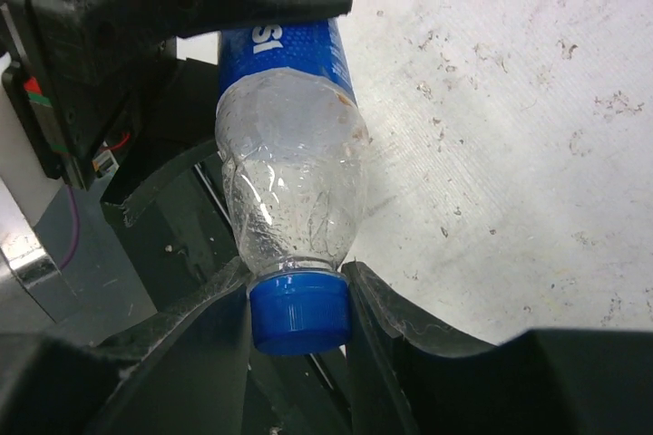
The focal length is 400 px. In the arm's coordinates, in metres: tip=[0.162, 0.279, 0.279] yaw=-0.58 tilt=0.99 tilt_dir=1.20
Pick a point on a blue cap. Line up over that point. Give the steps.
Blue cap: at (298, 301)
Where the gripper would land: (297, 265)
Error right in the picture ~ 0.012 m
Error up in the picture ~ -0.009 m
Picture right, in the arm's axes = (cos(yaw), sin(yaw)) = (cos(-0.58), sin(-0.58)) = (0.836, -0.548)
Picture up, in the arm's axes = (-sin(yaw), cos(yaw)) = (0.548, 0.836)
Move = error right * picture right + error up * picture up = 0.012 * (0.836, -0.548) + (-0.009) * (0.548, 0.836) = (0.005, -0.014) m
New position = tip + move = (0.162, 0.279) + (0.005, -0.014) = (0.167, 0.265) m
Distance to move = sqrt(0.005**2 + (-0.014)**2) = 0.015 m
Already lined up (within 0.02 m)? 0.015 < 0.02, so yes
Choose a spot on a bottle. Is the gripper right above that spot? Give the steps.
Bottle: at (290, 129)
Where the gripper would land: (297, 265)
Error right in the picture ~ 0.006 m
Error up in the picture ~ 0.044 m
Picture right, in the arm's axes = (cos(yaw), sin(yaw)) = (cos(-0.58), sin(-0.58)) = (0.836, -0.548)
Picture up, in the arm's axes = (-sin(yaw), cos(yaw)) = (0.548, 0.836)
Move = error right * picture right + error up * picture up = 0.006 * (0.836, -0.548) + 0.044 * (0.548, 0.836) = (0.029, 0.033) m
New position = tip + move = (0.162, 0.279) + (0.029, 0.033) = (0.191, 0.312) m
Distance to move = sqrt(0.029**2 + 0.033**2) = 0.044 m
Lined up (within 0.02 m)? 0.044 >= 0.02, so no
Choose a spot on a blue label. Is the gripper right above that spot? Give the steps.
Blue label: at (301, 47)
Where the gripper would land: (297, 265)
Error right in the picture ~ 0.003 m
Error up in the picture ~ 0.081 m
Picture right, in the arm's axes = (cos(yaw), sin(yaw)) = (cos(-0.58), sin(-0.58)) = (0.836, -0.548)
Picture up, in the arm's axes = (-sin(yaw), cos(yaw)) = (0.548, 0.836)
Move = error right * picture right + error up * picture up = 0.003 * (0.836, -0.548) + 0.081 * (0.548, 0.836) = (0.047, 0.066) m
New position = tip + move = (0.162, 0.279) + (0.047, 0.066) = (0.209, 0.345) m
Distance to move = sqrt(0.047**2 + 0.066**2) = 0.081 m
Lined up (within 0.02 m)? 0.081 >= 0.02, so no
